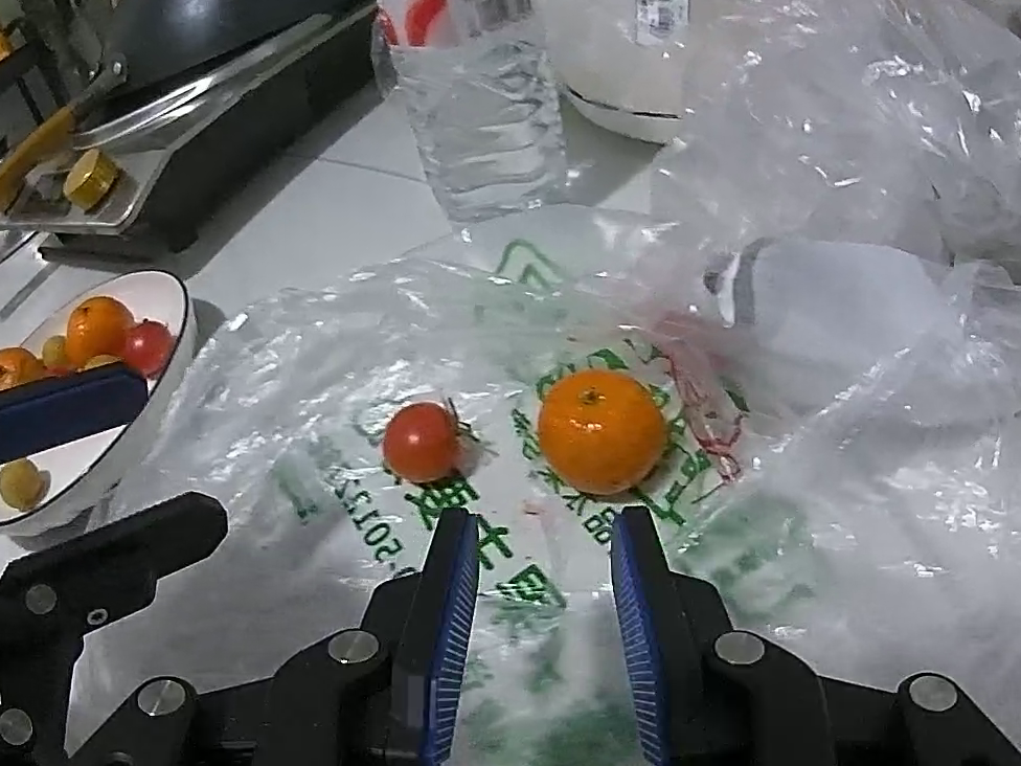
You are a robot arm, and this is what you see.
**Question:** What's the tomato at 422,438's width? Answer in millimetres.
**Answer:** 27

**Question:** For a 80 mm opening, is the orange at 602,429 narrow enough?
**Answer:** Yes

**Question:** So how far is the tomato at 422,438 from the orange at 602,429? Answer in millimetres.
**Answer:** 63

